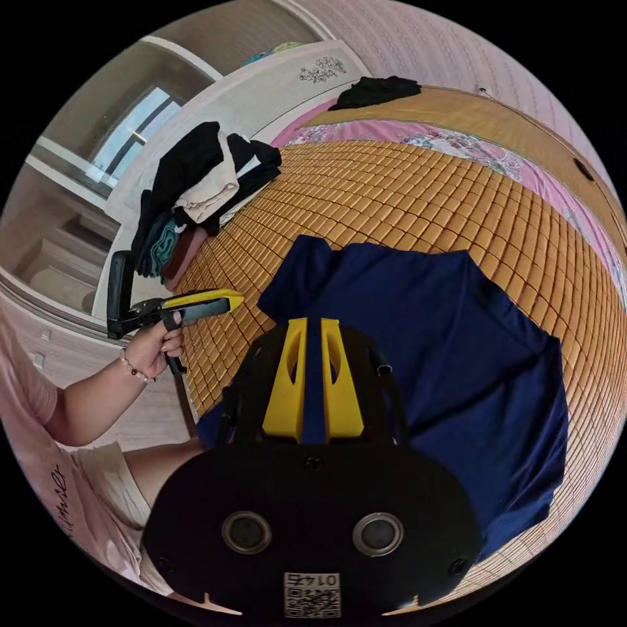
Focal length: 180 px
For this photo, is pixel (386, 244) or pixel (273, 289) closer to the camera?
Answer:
pixel (386, 244)
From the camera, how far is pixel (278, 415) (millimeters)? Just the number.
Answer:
63
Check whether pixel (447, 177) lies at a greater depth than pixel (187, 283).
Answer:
no
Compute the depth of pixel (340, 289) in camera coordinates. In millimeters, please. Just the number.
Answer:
264
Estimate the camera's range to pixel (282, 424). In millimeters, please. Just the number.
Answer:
60
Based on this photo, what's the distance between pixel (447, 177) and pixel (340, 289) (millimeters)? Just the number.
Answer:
330
